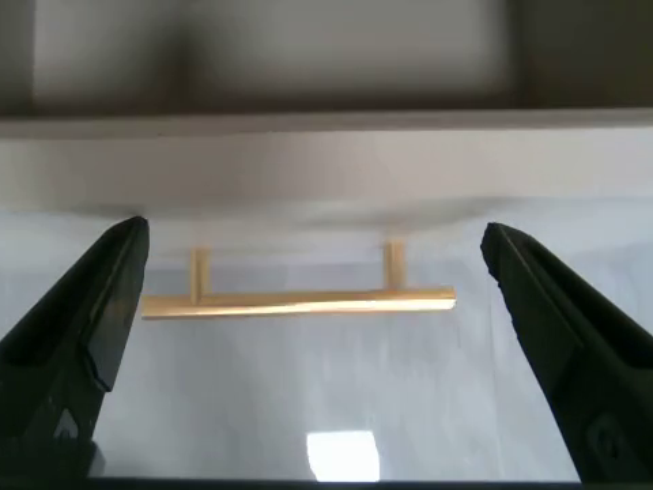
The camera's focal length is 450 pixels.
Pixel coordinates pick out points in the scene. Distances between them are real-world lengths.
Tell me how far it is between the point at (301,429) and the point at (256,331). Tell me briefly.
Looks like 7.0 cm.
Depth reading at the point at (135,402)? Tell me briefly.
27.9 cm from the camera.
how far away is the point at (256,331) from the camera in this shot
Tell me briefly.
Estimated at 29.5 cm.
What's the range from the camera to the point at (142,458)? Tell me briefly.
It's 27.5 cm away.
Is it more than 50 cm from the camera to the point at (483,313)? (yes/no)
no
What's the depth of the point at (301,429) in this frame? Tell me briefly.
Roughly 29.1 cm.
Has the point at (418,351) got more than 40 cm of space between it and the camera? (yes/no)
no
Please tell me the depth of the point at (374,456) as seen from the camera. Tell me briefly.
Its depth is about 29.5 cm.
